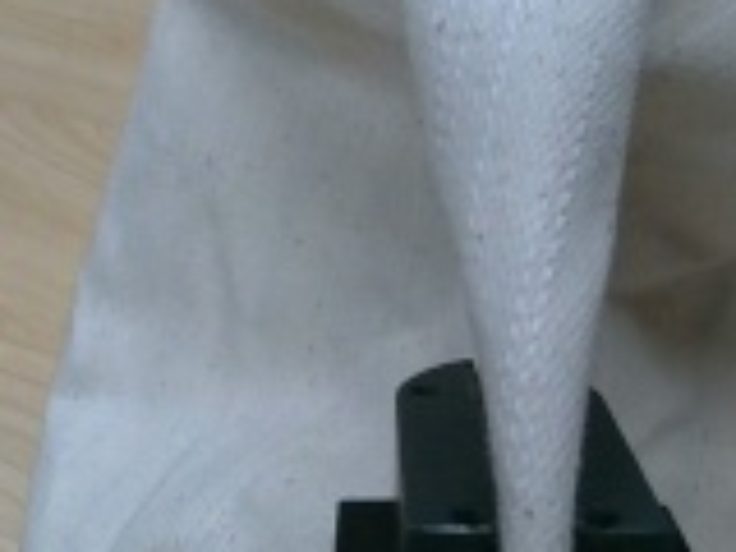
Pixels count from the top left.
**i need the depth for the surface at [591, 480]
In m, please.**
approx. 0.086 meters

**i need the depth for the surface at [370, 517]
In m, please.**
approx. 0.092 meters

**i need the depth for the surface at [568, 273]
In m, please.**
approx. 0.085 meters

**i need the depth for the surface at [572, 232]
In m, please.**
approx. 0.086 meters

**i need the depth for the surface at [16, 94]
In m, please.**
approx. 0.422 meters

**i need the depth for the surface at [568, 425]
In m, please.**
approx. 0.082 meters

